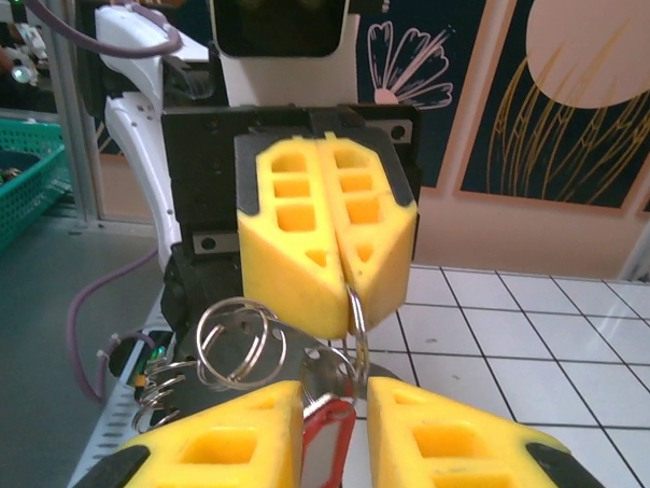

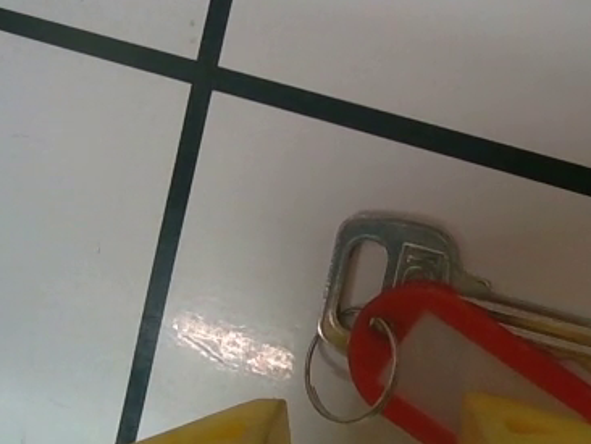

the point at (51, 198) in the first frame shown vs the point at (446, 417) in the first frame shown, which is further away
the point at (51, 198) in the first frame shown
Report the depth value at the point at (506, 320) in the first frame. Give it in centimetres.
61.4 centimeters
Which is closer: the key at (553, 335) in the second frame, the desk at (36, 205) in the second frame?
the key
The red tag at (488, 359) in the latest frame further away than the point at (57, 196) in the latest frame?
no
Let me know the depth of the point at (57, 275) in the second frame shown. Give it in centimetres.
12.3 centimeters
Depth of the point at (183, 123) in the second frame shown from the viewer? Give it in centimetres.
11.0 centimeters
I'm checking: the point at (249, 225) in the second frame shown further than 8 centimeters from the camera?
yes
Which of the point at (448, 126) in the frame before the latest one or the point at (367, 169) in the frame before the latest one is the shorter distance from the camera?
the point at (367, 169) in the frame before the latest one
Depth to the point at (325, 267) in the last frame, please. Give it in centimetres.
10.4 centimeters
